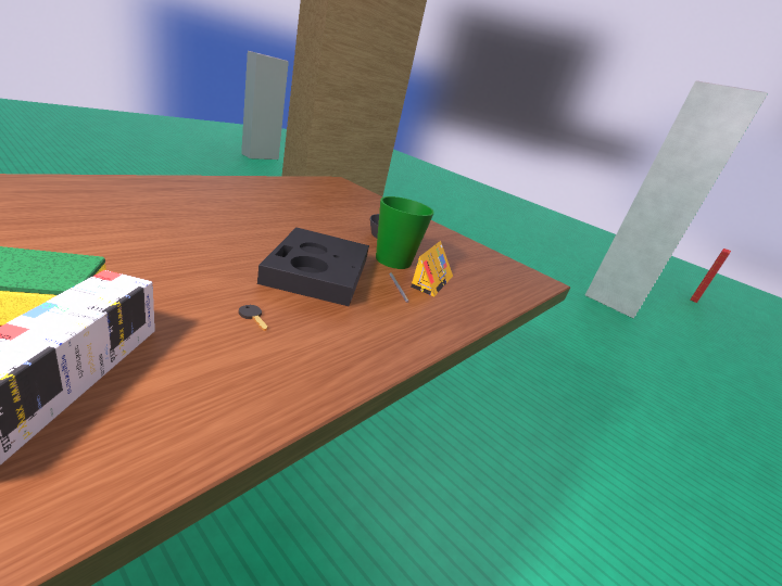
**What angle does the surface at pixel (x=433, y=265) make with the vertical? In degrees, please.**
37

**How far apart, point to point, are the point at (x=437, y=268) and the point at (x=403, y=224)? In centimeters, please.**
8.4

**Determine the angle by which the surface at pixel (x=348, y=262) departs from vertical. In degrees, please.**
90

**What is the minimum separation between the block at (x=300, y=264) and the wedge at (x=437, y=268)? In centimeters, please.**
7.4

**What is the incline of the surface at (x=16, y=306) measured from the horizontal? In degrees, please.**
90

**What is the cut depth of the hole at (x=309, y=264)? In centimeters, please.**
1.6

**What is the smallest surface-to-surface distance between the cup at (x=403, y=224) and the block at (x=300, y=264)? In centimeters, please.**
1.7

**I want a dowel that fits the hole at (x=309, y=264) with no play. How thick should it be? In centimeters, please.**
4.8

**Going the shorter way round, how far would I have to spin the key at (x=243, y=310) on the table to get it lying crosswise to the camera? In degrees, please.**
49

